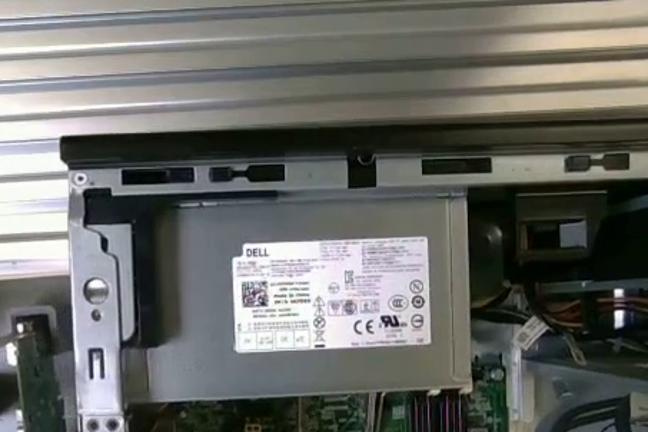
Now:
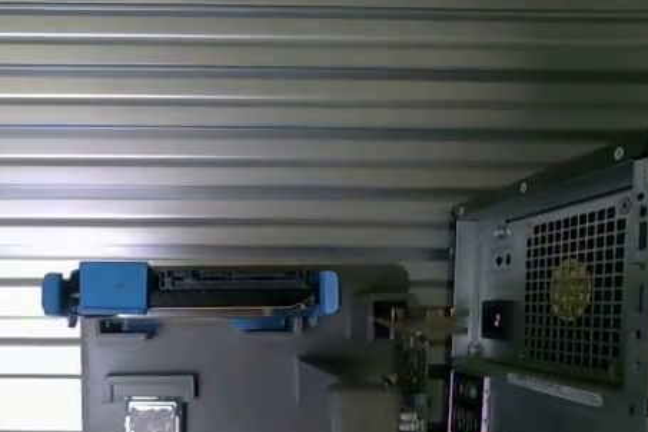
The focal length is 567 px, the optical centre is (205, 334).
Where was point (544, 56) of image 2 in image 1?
[207, 55]
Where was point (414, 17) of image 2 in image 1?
[72, 25]
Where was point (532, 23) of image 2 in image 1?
[192, 23]
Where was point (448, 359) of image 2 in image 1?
hidden
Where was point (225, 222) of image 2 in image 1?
out of view
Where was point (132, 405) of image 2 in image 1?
out of view
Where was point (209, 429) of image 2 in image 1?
out of view
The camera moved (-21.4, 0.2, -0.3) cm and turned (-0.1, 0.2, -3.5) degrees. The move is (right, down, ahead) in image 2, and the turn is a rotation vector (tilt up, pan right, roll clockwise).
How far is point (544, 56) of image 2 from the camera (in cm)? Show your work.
Match in image 1: (207, 55)
Lens distortion: small
With the camera's turn undone = (207, 55) rotated by (0.1, -0.2, 3.5) degrees = (222, 54)
Shift in x = 222 - 544 = -322 px
Pixels from centre = 222 - 205 = 17 px
Depth = (focal length × move right - pixels from centre × move ahead) / shift = (567 × (-21.4) - 17 × (-0.3)) / (-322) = (-12133.8 - (-5.1)) / (-322) = -12128.7 / (-322) = 37.7 cm
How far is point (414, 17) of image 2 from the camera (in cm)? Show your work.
Match in image 1: (72, 25)
Lens distortion: small
With the camera's turn undone = (72, 25) rotated by (0.1, -0.2, 3.5) degrees = (89, 16)
Shift in x = 89 - 414 = -325 px
Pixels from centre = 89 - 205 = -116 px
Depth = (focal length × move right - pixels from centre × move ahead) / shift = (567 × (-21.4) - (-116) × (-0.3)) / (-325) = (-12133.8 - 34.8) / (-325) = -12168.6 / (-325) = 37.4 cm
